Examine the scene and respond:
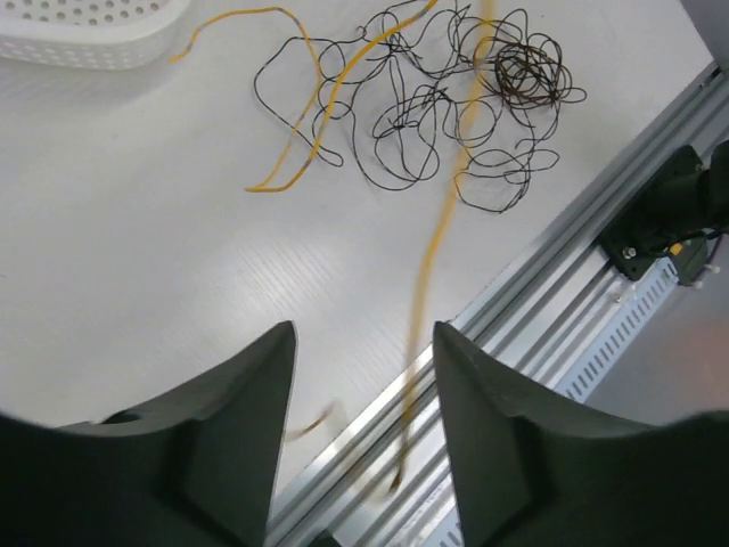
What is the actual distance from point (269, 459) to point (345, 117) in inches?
14.16

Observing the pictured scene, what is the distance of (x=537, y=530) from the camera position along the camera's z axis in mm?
66

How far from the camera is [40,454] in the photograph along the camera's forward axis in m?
0.04

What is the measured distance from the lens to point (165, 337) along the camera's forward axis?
350mm

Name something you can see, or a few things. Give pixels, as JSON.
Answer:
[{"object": "orange cable", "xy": [436, 246]}]

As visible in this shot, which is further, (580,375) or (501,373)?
(580,375)

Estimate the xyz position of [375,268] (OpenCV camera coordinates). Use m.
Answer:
(0.008, -0.011, 0.413)

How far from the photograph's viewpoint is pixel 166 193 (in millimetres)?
359

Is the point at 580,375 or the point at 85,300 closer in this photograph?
the point at 85,300

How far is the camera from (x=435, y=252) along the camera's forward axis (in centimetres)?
43.5

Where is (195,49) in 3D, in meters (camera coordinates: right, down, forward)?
(-0.146, -0.196, 0.376)

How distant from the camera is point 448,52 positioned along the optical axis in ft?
1.50

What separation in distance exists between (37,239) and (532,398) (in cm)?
37.2

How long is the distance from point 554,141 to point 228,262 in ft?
1.23

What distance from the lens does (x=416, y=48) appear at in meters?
0.45

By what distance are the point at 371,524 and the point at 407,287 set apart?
0.701 feet

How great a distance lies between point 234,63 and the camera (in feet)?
1.26
